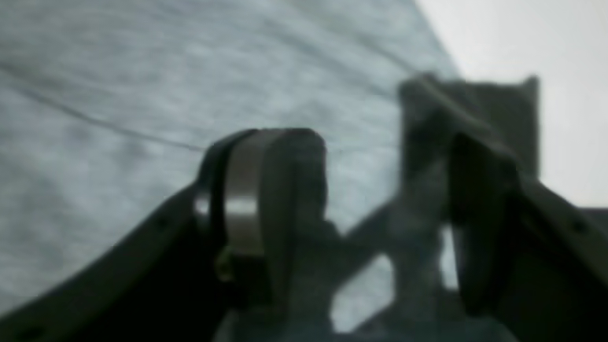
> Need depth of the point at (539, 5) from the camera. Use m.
0.130 m
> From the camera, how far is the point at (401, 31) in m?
0.139 m
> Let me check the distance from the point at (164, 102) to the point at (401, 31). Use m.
0.084 m
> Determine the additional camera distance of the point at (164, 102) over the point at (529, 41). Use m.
0.025 m
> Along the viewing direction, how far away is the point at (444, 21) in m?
0.136 m
